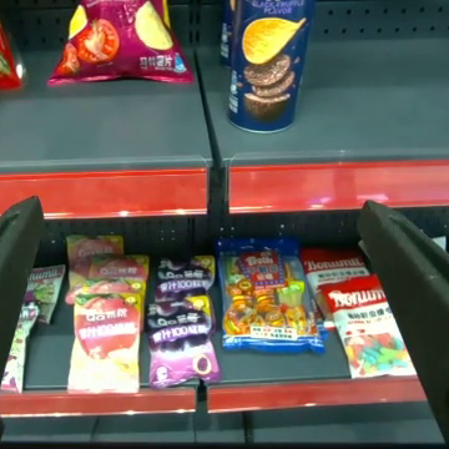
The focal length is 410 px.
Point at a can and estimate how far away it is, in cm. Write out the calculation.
Location: (271, 20)
Endpoints: (231, 58), (302, 68)
Size in pixels = √((302 − 231)² + (68 − 58)²) = 72 px
Real size ≈ 6.2 cm
Distance = focal length × real size ÷ size in pixels = 410 × 6.2 ÷ 72 = 35.3 cm
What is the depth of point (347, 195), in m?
0.354
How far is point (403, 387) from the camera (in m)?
0.648
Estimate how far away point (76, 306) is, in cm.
68.9
